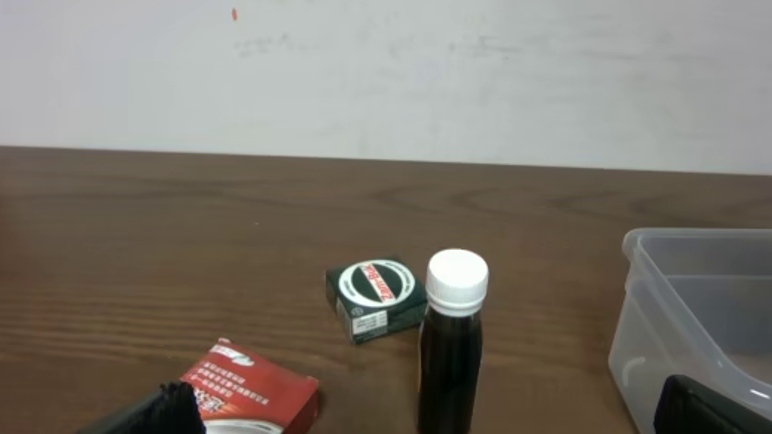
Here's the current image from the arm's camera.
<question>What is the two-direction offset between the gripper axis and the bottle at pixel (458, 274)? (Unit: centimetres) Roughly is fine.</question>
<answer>right: 2 centimetres / down: 5 centimetres</answer>
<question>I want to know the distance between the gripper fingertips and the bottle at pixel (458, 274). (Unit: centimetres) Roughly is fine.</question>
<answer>14 centimetres</answer>
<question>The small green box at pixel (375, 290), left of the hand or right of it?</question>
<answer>left</answer>
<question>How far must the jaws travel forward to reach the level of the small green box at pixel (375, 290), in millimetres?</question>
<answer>226 millimetres</answer>
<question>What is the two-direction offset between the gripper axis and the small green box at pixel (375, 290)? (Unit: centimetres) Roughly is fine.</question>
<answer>left: 3 centimetres / down: 12 centimetres</answer>
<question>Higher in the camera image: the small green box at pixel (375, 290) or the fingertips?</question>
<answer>the small green box at pixel (375, 290)</answer>
